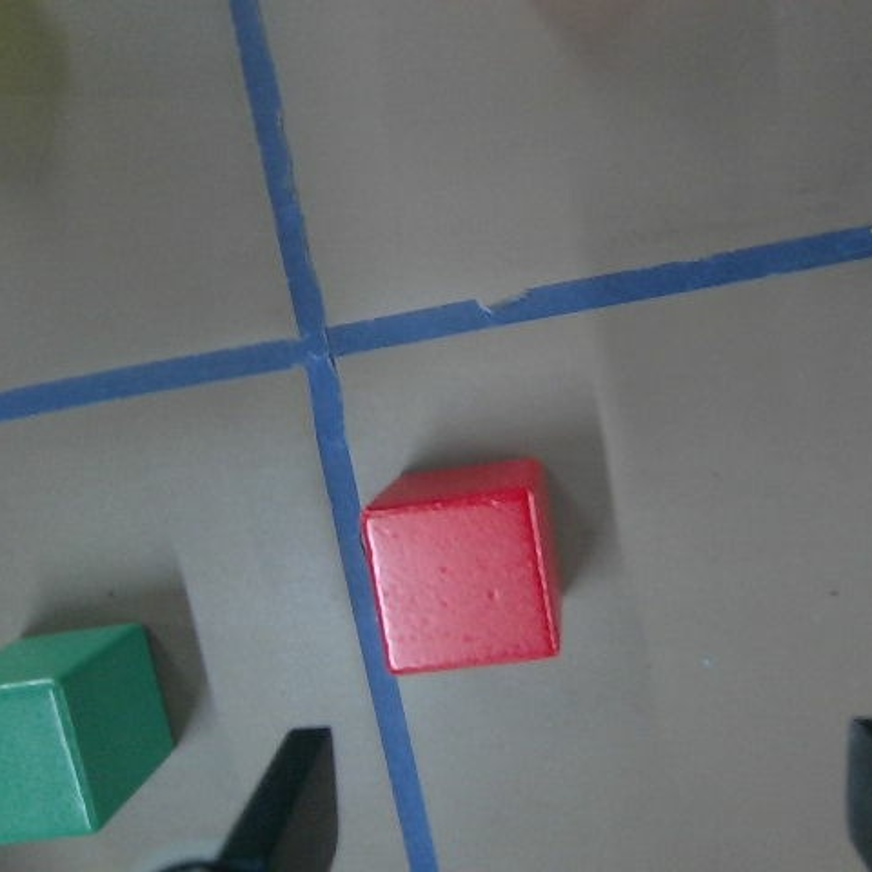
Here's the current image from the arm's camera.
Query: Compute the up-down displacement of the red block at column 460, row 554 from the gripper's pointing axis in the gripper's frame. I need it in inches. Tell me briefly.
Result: You need 0.7 inches up.
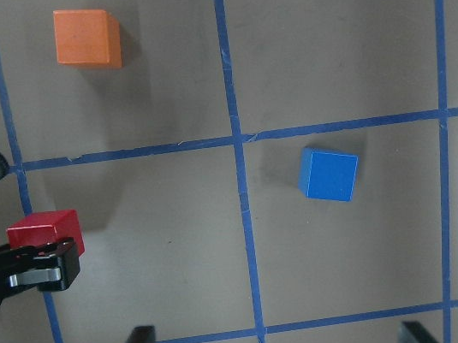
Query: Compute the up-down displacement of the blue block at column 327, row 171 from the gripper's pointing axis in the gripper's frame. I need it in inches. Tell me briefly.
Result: You need 1.9 inches up.
